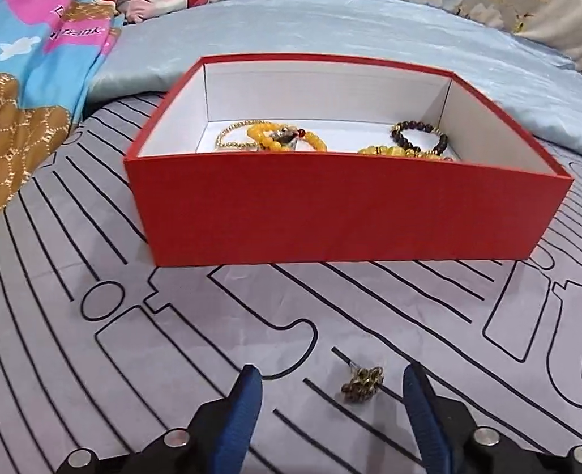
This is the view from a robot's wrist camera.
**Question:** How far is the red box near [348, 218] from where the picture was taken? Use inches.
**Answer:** Its depth is about 6.3 in.

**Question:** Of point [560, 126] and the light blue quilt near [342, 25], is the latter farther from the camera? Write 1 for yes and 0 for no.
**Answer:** 1

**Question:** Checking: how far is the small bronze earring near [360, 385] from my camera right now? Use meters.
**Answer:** Around 0.120 m.

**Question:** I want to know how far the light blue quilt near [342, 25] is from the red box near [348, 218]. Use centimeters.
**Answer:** Around 56.2 cm, point to point.

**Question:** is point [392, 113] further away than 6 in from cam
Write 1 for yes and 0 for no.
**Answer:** 1

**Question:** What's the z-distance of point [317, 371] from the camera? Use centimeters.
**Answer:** Approximately 13.6 cm.

